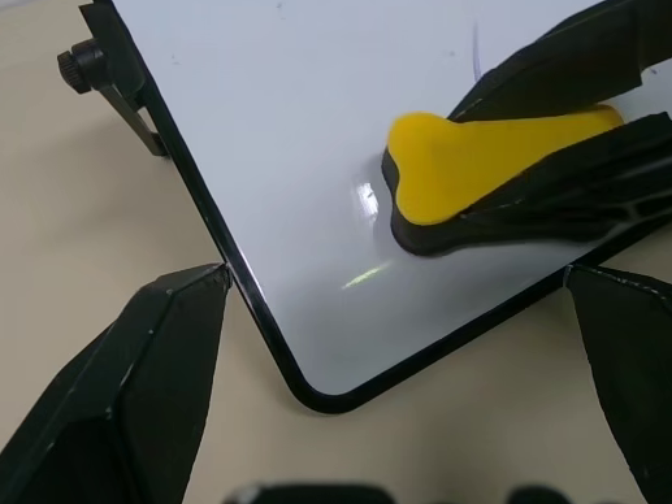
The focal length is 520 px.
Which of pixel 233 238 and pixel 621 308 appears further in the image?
pixel 233 238

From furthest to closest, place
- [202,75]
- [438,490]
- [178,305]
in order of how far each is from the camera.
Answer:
[202,75] → [438,490] → [178,305]

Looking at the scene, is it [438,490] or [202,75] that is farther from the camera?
[202,75]

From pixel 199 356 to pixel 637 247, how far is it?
0.139 meters

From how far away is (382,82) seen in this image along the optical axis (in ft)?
0.506

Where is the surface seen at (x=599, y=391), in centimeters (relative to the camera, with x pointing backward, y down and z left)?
(-9.1, 2.5, -4.8)

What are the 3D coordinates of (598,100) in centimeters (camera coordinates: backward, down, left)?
(-13.2, -4.0, -7.0)

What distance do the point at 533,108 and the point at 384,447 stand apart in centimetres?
9.8

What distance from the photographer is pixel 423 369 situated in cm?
14.6

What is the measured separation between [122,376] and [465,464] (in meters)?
0.094

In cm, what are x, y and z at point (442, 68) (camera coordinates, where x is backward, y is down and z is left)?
(-15.7, -5.8, -3.3)

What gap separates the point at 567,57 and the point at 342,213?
70mm

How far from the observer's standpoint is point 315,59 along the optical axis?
0.503 feet

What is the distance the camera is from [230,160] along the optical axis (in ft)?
0.477

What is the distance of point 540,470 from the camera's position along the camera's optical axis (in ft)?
0.388

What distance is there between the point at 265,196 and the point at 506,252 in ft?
0.231

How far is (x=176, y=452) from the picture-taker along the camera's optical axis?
76mm

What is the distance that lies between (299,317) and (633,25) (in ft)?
0.358

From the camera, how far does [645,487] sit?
0.076m

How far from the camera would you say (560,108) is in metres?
0.134

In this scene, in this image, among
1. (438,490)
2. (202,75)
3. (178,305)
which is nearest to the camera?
(178,305)

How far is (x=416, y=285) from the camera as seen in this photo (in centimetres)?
14.3
